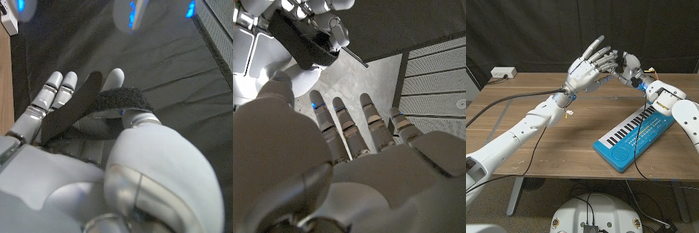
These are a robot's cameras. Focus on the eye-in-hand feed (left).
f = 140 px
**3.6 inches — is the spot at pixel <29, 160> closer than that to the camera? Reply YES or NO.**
YES.

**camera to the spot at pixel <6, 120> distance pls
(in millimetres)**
439 millimetres.

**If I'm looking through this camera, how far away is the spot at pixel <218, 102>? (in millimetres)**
626 millimetres.

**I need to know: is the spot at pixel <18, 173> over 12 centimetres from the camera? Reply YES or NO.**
NO.

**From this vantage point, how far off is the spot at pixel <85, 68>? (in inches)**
23.7 inches.

